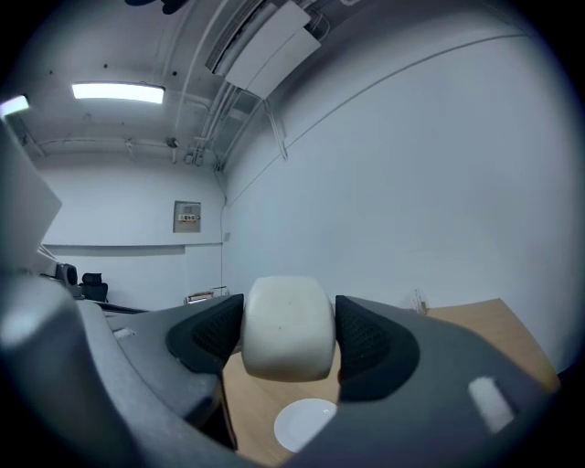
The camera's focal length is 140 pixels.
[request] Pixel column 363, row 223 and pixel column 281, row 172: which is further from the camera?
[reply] Pixel column 281, row 172.
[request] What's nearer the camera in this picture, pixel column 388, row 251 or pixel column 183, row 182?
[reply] Pixel column 388, row 251.
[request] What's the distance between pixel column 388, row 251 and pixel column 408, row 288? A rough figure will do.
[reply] 8 inches.
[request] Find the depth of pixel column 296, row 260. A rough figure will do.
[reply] 42 inches.
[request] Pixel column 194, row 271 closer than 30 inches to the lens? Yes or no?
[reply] No.
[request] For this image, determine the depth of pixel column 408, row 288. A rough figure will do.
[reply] 21 inches.
